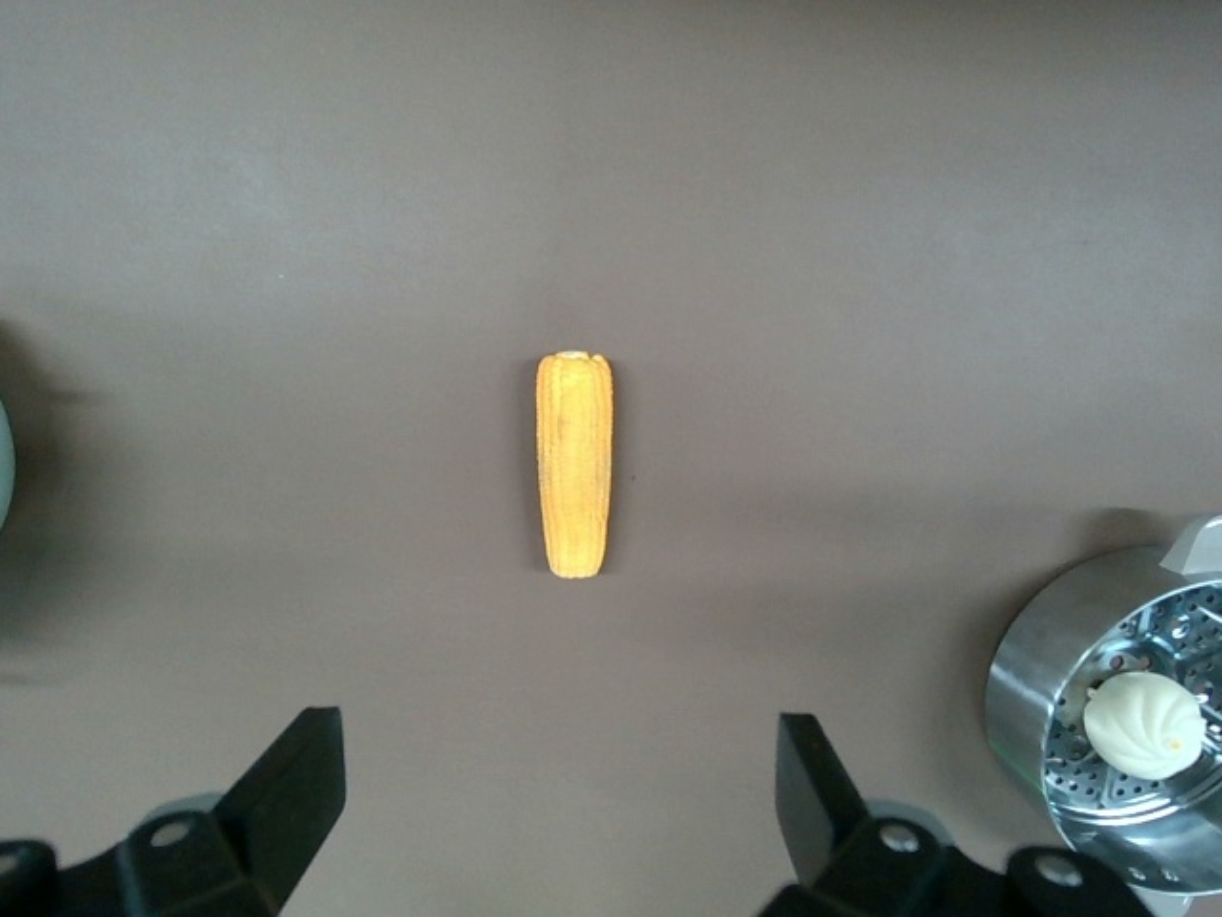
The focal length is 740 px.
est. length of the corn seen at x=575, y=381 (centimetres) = 15.4
